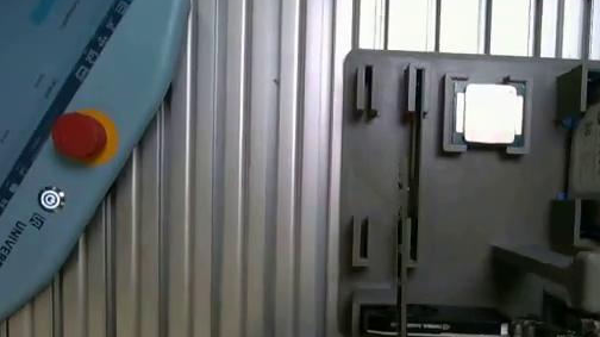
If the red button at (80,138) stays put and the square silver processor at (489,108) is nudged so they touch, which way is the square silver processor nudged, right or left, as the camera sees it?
left
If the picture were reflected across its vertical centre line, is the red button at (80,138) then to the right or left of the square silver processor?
right
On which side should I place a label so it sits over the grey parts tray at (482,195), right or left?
right
